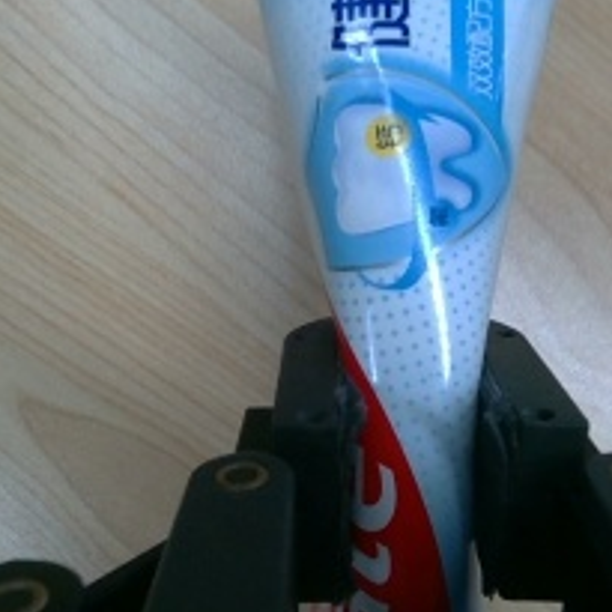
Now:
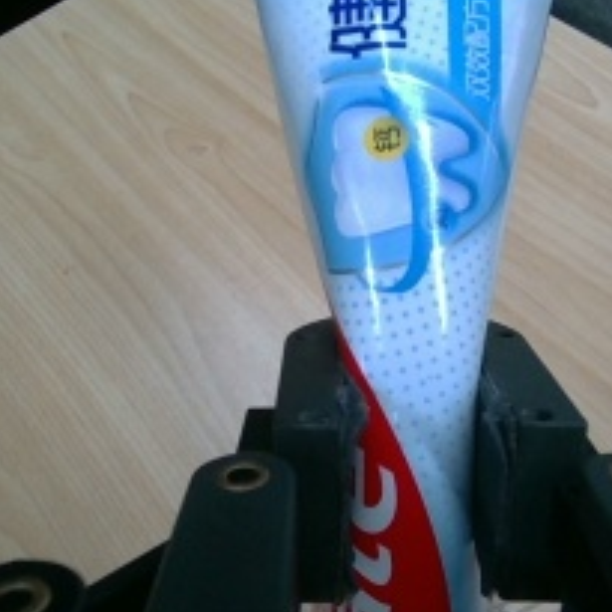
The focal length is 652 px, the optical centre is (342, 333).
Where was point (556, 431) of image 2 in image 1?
on the gripper
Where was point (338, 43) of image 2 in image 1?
moved
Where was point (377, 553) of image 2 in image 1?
moved
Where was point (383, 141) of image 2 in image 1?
moved
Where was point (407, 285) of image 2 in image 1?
moved
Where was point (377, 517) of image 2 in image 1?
moved
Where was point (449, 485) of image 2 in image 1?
moved
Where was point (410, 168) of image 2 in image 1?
moved
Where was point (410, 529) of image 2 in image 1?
moved
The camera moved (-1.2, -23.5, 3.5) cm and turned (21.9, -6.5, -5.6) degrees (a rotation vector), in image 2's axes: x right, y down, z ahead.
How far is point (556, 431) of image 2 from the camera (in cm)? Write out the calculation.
In image 1: it moves with the camera, so can't triangulate
Depth ≈ 7.3 cm
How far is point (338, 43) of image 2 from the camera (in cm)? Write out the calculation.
In image 1: it moved, so can't triangulate
Depth ≈ 7.6 cm
